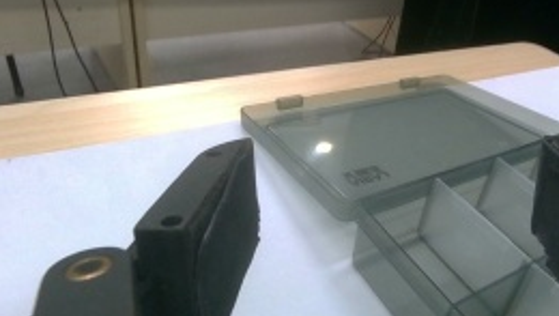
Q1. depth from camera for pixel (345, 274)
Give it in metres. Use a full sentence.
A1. As far as I can tell, pixel (345, 274) is 0.23 m from the camera.

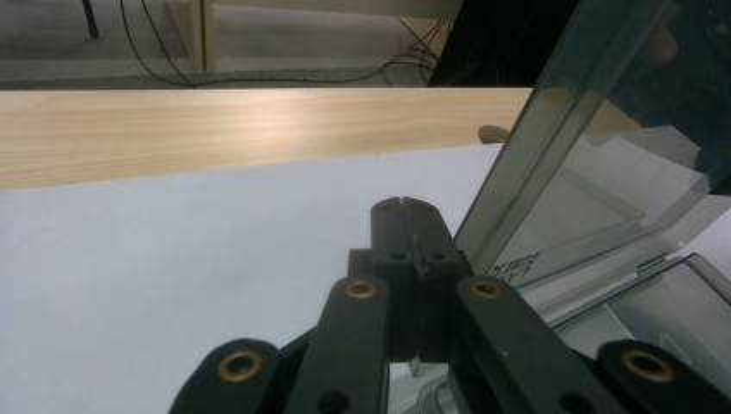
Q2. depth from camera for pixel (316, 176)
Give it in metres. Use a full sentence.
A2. As far as I can tell, pixel (316, 176) is 0.22 m from the camera.

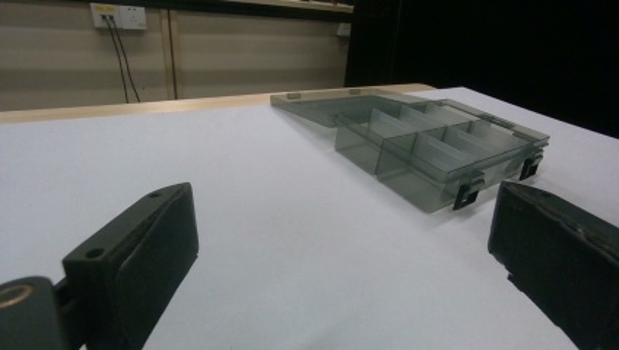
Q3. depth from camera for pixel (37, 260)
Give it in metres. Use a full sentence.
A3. As far as I can tell, pixel (37, 260) is 0.17 m from the camera.

